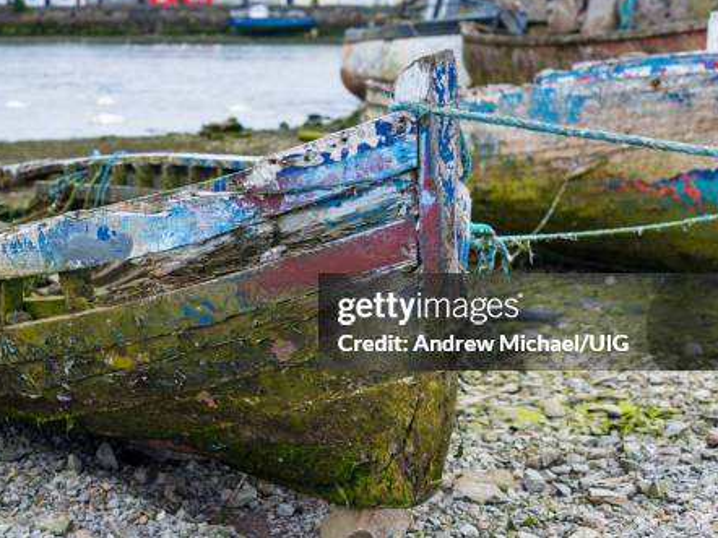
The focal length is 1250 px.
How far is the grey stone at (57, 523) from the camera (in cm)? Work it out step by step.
Endpoints: (39, 524), (72, 524)
Real size ≈ 14.6 cm
Size in pixels = 72 − 39 = 33 px
Distance = focal length × real size ÷ size in pixels = 1250 × 14.6 ÷ 33 = 553.0 cm
